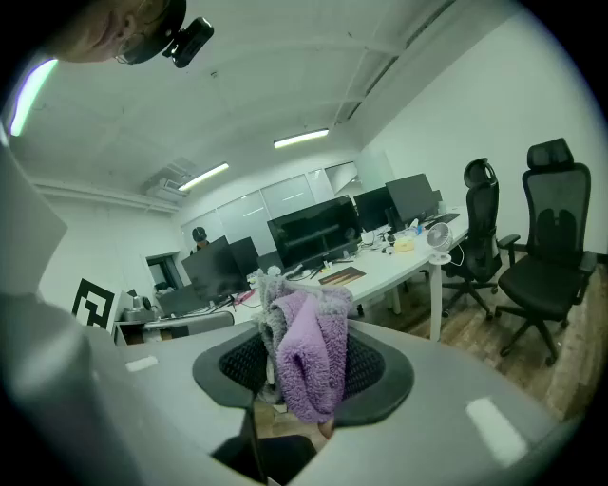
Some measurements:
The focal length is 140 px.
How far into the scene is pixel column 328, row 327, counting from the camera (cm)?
7.1 centimeters
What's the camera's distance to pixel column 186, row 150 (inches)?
85.7 inches
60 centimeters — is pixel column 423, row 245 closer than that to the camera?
No
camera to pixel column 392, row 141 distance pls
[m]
2.436 meters
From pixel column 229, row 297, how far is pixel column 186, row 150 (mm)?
3232 millimeters
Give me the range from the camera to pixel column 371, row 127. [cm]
279.9 centimeters
